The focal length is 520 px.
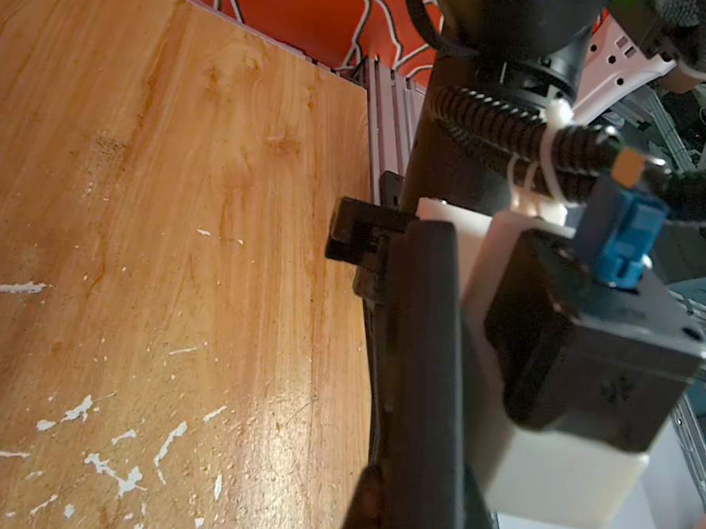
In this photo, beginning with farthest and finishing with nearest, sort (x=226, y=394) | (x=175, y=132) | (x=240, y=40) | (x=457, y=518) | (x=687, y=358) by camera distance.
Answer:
(x=240, y=40), (x=175, y=132), (x=226, y=394), (x=687, y=358), (x=457, y=518)

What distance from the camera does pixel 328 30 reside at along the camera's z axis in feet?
2.415

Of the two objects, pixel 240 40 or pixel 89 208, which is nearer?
pixel 89 208

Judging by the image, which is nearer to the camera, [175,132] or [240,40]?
[175,132]

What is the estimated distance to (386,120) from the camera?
71.4 centimetres

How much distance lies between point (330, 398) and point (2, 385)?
23.7 cm

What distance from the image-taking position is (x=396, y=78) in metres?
0.783

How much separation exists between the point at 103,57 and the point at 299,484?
409mm

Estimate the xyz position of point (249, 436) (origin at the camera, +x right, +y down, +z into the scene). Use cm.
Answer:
(-7.6, 12.0, 43.2)

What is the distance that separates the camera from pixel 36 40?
0.484 m

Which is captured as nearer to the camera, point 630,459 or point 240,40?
point 630,459

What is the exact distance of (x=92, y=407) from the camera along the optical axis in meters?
0.386

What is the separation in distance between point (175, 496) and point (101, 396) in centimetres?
8.1

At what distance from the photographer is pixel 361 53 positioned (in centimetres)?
77.0

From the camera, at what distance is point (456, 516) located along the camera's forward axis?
6.7 cm

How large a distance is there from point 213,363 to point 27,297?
136 millimetres

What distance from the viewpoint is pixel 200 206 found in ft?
1.636

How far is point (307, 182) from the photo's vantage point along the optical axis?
0.584 m

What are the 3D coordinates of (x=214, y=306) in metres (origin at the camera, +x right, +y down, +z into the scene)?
(-0.114, 0.030, 0.463)

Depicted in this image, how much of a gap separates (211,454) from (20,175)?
0.248 meters

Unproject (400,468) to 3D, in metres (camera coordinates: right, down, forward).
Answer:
(0.007, 0.023, 0.069)

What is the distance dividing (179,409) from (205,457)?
0.037 meters

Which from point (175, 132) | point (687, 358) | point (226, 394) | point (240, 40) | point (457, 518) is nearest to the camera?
point (457, 518)
